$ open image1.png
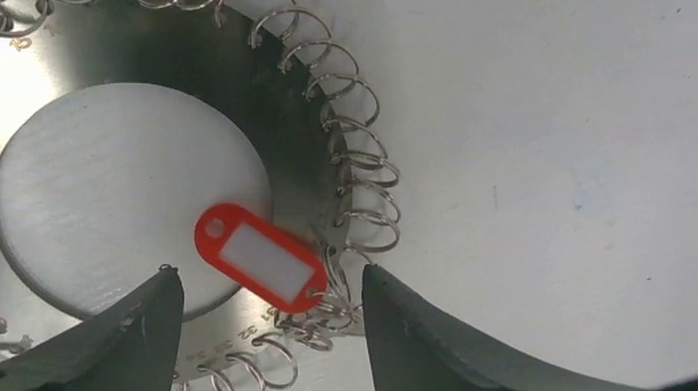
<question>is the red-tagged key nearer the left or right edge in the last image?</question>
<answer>left</answer>
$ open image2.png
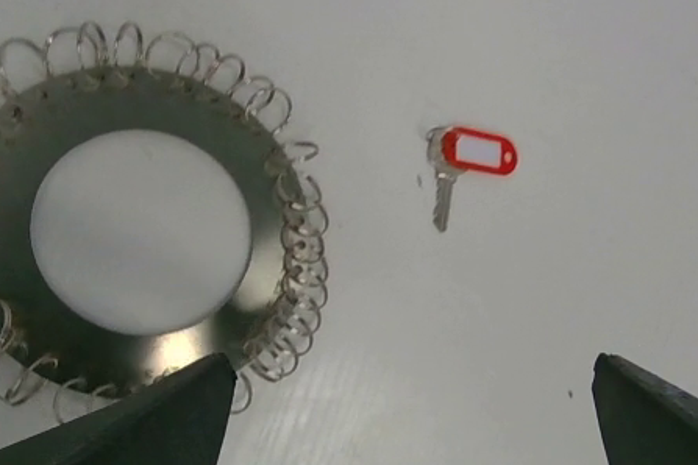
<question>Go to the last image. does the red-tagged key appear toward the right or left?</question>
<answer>right</answer>
